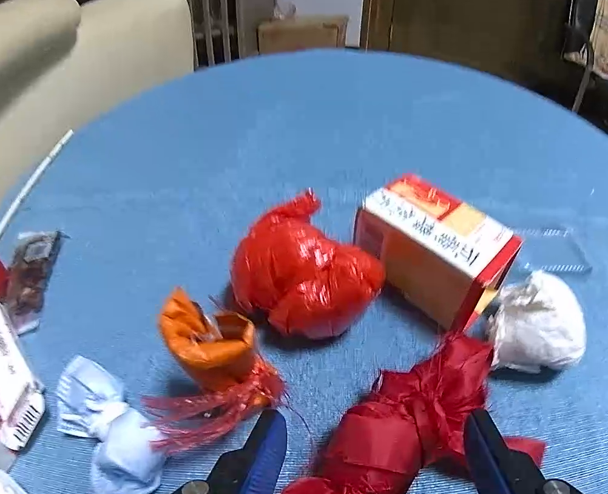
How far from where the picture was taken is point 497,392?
0.160 meters

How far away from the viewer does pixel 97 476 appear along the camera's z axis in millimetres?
129

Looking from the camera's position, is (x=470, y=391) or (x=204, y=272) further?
(x=204, y=272)

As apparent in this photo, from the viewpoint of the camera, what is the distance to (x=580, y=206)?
0.270 m

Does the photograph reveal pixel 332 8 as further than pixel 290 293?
Yes

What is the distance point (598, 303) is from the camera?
0.637 feet

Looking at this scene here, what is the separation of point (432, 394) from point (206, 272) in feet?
0.516

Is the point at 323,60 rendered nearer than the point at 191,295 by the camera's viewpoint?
No

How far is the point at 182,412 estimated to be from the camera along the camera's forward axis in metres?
0.128

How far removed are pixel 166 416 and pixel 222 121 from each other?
12.92 inches

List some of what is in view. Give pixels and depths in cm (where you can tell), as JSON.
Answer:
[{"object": "orange wrapper", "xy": [210, 340], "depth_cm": 12.6}, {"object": "cream sofa", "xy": [10, 64]}, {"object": "white wad", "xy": [540, 324], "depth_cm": 14.5}, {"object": "long knotted red plastic bag", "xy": [392, 446], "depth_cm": 11.7}, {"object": "round blue table", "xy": [434, 136], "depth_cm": 34.4}, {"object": "round red bag", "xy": [301, 276], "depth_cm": 17.1}]

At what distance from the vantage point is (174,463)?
148mm

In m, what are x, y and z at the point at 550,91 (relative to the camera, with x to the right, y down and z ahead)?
(1.677, -1.240, 2.112)

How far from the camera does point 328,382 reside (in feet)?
0.570

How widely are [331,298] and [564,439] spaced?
5.55 inches

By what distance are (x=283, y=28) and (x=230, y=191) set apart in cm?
193.7

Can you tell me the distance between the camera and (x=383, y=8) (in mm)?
2028

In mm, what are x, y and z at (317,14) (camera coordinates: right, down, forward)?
(7, -1520, 2086)
